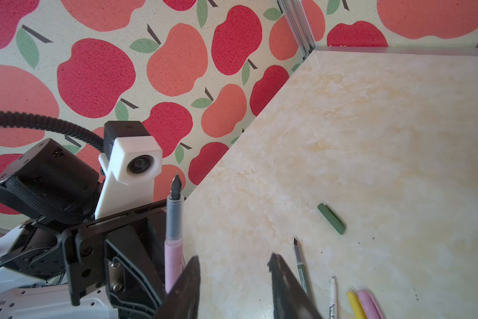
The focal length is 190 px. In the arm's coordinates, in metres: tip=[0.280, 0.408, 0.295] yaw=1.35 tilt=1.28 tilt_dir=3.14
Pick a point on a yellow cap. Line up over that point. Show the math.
Yellow cap: pixel (353, 299)
Spot straight below the gripper: (352, 310)
Error right in the image: about 0.008 m
Error up in the image: about 0.011 m
Image right, in the arm's axes = (cos(yaw), sin(yaw)) = (cos(1.35), sin(1.35)) = (0.219, 0.976)
Image up, in the arm's axes = (-sin(yaw), cos(yaw)) = (-0.976, 0.219)
Move = error right * image right + error up * image up = 0.008 * (0.219, 0.976) + 0.011 * (-0.976, 0.219) = (-0.009, 0.010) m
Target = tip + move = (0.280, 0.408) + (-0.009, 0.010) = (0.271, 0.418) m
Length of the move = sqrt((-0.009)^2 + 0.010^2) = 0.013 m
Lined up to begin with (within 0.02 m)? 0.013 < 0.02, so yes
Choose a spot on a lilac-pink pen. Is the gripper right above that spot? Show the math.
Lilac-pink pen: pixel (173, 259)
Spot straight below the gripper: (352, 310)
Error right in the image: about -0.047 m
Error up in the image: about 0.010 m
Image right, in the arm's axes = (cos(yaw), sin(yaw)) = (cos(1.35), sin(1.35)) = (0.219, 0.976)
Image up, in the arm's axes = (-sin(yaw), cos(yaw)) = (-0.976, 0.219)
Move = error right * image right + error up * image up = -0.047 * (0.219, 0.976) + 0.010 * (-0.976, 0.219) = (-0.020, -0.044) m
Target = tip + move = (0.280, 0.408) + (-0.020, -0.044) = (0.260, 0.364) m
Length of the move = sqrt((-0.020)^2 + (-0.044)^2) = 0.048 m
Lined up (within 0.02 m)? 0.048 >= 0.02, so no
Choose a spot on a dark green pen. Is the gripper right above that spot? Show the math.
Dark green pen: pixel (301, 266)
Spot straight below the gripper: (352, 310)
Error right in the image: about -0.054 m
Error up in the image: about 0.060 m
Image right, in the arm's axes = (cos(yaw), sin(yaw)) = (cos(1.35), sin(1.35)) = (0.219, 0.976)
Image up, in the arm's axes = (-sin(yaw), cos(yaw)) = (-0.976, 0.219)
Move = error right * image right + error up * image up = -0.054 * (0.219, 0.976) + 0.060 * (-0.976, 0.219) = (-0.070, -0.040) m
Target = tip + move = (0.280, 0.408) + (-0.070, -0.040) = (0.210, 0.368) m
Length of the move = sqrt((-0.070)^2 + (-0.040)^2) = 0.081 m
Lined up (within 0.02 m)? 0.081 >= 0.02, so no
